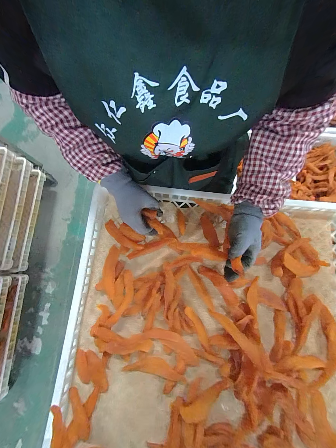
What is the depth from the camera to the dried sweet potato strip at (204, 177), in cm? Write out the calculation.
Opposite edges: (188, 180), (216, 173)
Actual span across the line of sight ≈ 6.2 cm
Span in the image = √((216 − 188)² + (180 − 173)²) = 29 px
Focal length ≈ 170 px
Distance = focal length × actual span ÷ span in the image = 170 × 6.2 ÷ 29 = 36.3 cm
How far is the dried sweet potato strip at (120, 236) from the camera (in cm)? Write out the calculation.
Opposite edges: (105, 223), (138, 249)
Actual span across the line of sight ≈ 10.8 cm
Span in the image = √((138 − 105)² + (249 − 223)²) = 42 px
Distance = focal length × actual span ÷ span in the image = 170 × 10.8 ÷ 42 = 43.7 cm
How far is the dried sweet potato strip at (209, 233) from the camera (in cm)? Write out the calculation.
Opposite edges: (204, 212), (217, 249)
Actual span across the line of sight ≈ 9.6 cm
Span in the image = √((217 − 204)² + (249 − 212)²) = 39 px
Distance = focal length × actual span ÷ span in the image = 170 × 9.6 ÷ 39 = 41.8 cm
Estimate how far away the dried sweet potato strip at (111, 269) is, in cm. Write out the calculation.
Opposite edges: (114, 245), (106, 295)
Actual span across the line of sight ≈ 12.4 cm
Span in the image = √((114 − 106)² + (295 − 245)²) = 51 px
Distance = focal length × actual span ÷ span in the image = 170 × 12.4 ÷ 51 = 41.3 cm
